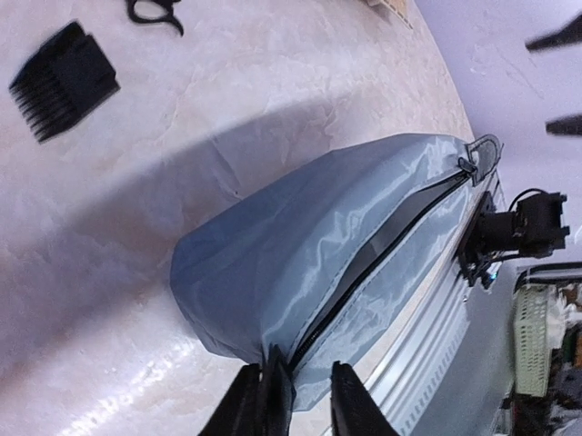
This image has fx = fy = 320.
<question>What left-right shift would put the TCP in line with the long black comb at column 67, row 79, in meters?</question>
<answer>Left 0.116 meters</answer>
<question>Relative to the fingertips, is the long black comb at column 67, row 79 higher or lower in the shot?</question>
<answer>Higher</answer>
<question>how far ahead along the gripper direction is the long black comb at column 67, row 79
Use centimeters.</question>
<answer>8.3 centimeters</answer>
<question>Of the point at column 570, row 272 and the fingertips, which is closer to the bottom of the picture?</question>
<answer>The fingertips</answer>
